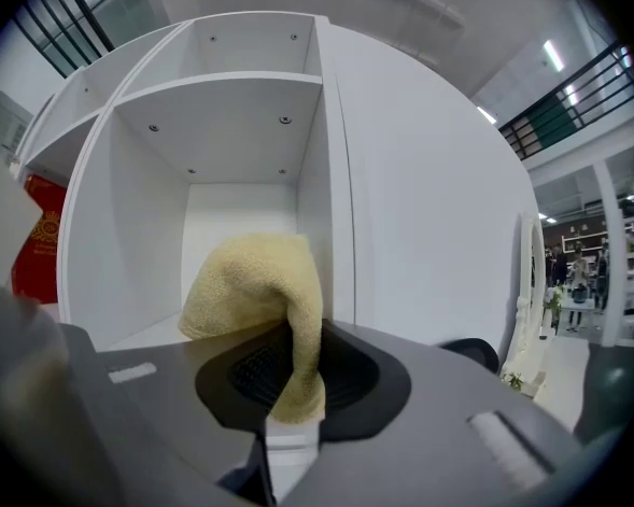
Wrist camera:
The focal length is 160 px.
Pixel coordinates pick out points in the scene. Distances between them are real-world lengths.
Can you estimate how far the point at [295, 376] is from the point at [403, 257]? Looks like 14.4 in.
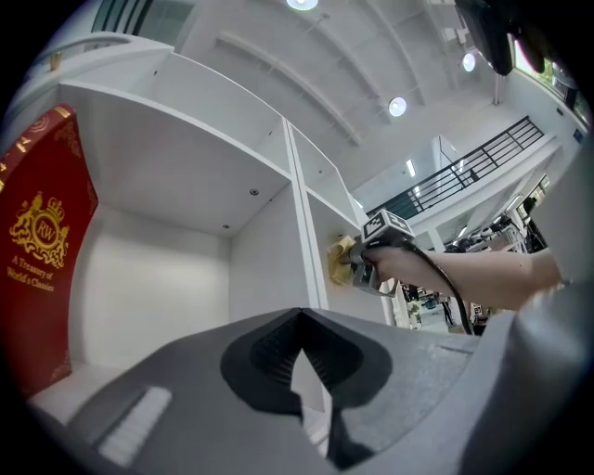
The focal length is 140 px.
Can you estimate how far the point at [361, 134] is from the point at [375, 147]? Looks like 22.6 in.
